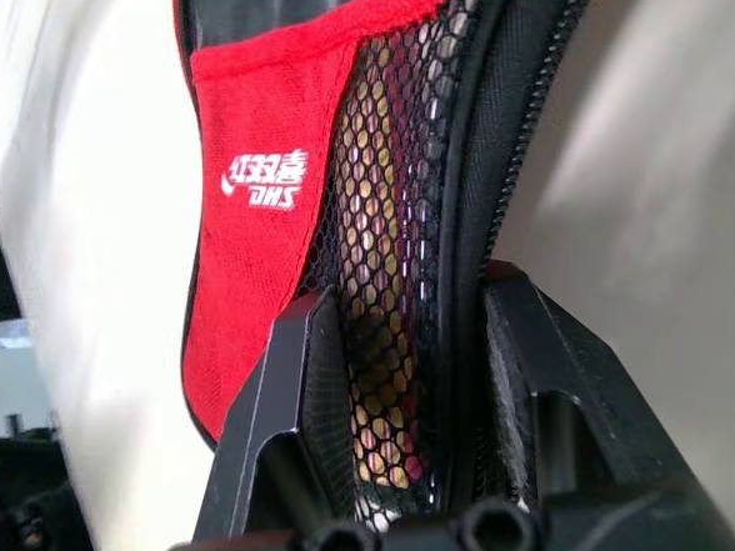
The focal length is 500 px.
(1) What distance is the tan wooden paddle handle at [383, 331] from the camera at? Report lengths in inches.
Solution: approx. 3.3 inches
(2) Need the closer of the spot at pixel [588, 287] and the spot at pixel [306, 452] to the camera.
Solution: the spot at pixel [306, 452]
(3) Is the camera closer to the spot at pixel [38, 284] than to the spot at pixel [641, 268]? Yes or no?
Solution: no
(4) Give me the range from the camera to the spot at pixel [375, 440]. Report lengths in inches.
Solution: approx. 3.4 inches
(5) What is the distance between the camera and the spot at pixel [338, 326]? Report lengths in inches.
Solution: approx. 3.6 inches
